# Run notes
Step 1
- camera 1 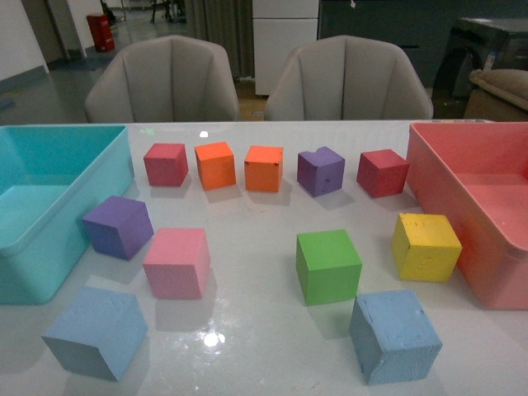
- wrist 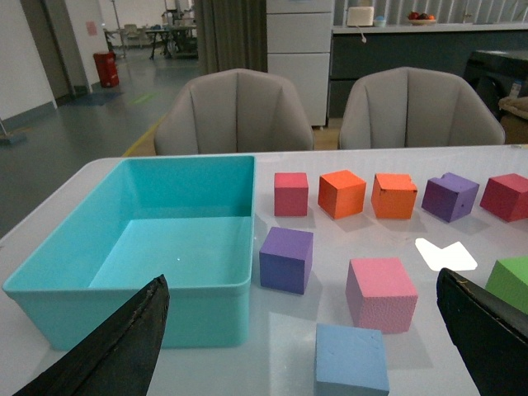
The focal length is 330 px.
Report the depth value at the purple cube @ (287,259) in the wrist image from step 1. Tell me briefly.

Depth: 402 mm.

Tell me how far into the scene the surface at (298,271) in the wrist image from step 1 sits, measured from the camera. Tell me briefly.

About 407 mm from the camera.

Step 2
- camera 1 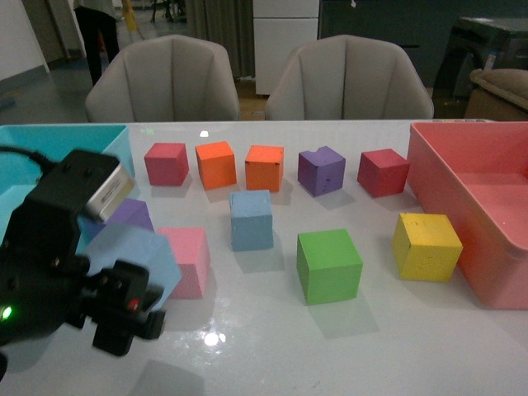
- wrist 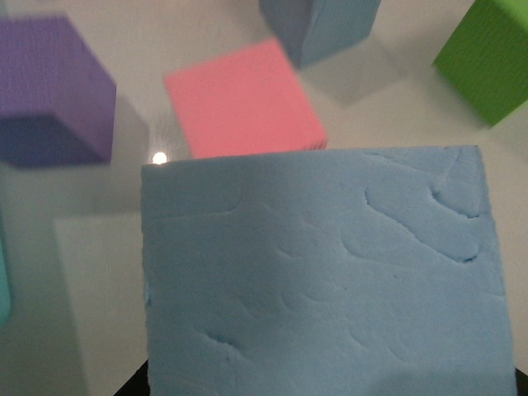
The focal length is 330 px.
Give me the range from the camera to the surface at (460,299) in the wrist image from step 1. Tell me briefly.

That's 89 mm.

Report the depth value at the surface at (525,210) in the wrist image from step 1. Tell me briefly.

Maybe 552 mm.

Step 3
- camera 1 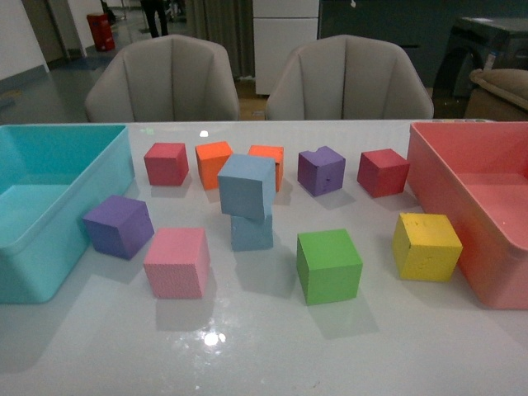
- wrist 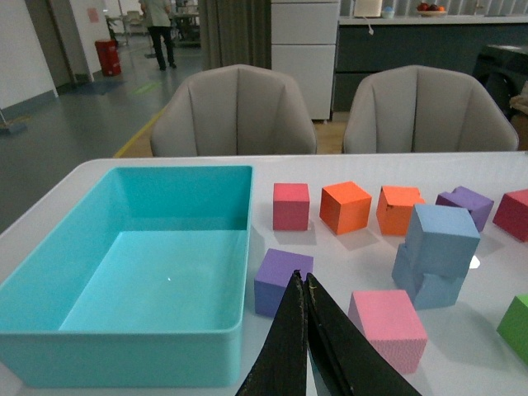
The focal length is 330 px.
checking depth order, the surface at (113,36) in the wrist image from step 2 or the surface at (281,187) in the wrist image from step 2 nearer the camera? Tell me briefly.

The surface at (281,187) in the wrist image from step 2, I think.

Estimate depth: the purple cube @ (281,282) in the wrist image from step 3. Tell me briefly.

Approximately 370 mm.

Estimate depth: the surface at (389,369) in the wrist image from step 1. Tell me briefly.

Somewhere near 338 mm.

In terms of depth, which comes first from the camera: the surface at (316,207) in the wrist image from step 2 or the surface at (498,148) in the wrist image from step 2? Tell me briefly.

That would be the surface at (316,207) in the wrist image from step 2.

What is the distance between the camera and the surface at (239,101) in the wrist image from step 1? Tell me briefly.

Looks like 996 mm.

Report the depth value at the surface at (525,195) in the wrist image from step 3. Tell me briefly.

Roughly 525 mm from the viewpoint.

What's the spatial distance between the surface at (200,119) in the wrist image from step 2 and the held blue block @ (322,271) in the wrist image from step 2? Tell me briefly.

Roughly 109 mm in a straight line.

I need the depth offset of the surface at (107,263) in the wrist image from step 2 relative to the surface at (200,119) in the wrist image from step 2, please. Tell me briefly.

It's 47 mm deeper.

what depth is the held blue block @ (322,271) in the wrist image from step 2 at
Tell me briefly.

Somewhere near 59 mm.

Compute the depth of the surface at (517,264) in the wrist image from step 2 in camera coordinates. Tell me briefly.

Its depth is about 194 mm.

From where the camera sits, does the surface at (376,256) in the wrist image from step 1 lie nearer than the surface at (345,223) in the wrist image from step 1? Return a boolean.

True

